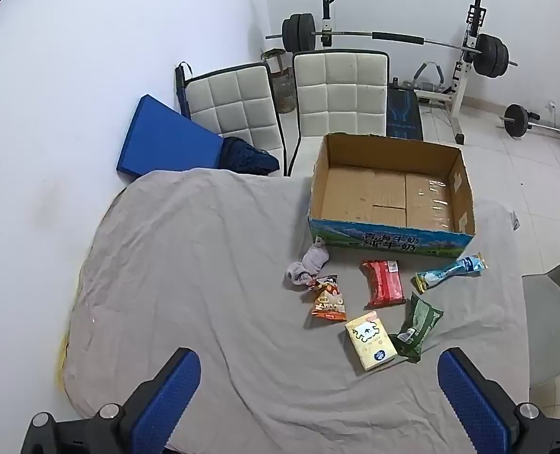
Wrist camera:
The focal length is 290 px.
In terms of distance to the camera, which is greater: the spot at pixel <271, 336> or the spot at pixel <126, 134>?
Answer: The spot at pixel <126, 134>
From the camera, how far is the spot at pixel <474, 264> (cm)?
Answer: 50.4 cm
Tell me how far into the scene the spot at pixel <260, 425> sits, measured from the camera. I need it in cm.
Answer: 43.3 cm
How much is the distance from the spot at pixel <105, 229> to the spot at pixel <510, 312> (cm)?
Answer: 107.3 cm
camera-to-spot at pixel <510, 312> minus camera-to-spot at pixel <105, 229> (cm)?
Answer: -31.2 cm
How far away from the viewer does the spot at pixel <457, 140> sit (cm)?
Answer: 171.0 cm
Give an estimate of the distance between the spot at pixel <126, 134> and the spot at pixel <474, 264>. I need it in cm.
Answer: 107.4 cm
